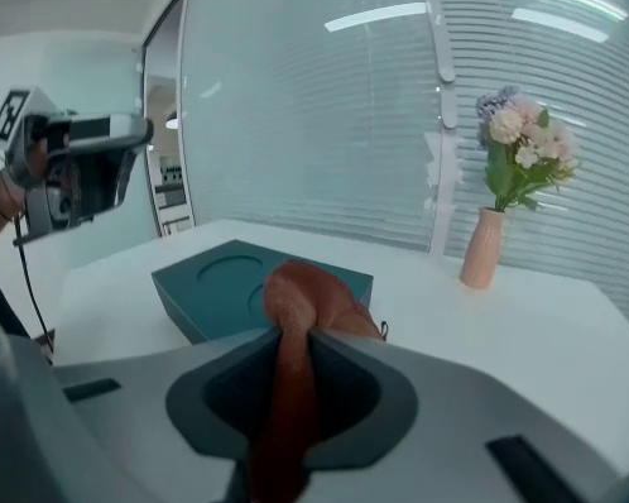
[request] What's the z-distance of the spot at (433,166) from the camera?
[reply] 35.6 centimeters.
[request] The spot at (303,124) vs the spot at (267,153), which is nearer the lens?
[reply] The spot at (303,124).
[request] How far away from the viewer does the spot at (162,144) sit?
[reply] 334.7 centimeters.
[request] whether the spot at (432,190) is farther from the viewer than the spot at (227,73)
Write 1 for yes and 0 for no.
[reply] 0
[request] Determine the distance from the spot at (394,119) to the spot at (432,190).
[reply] 18.0 centimeters.
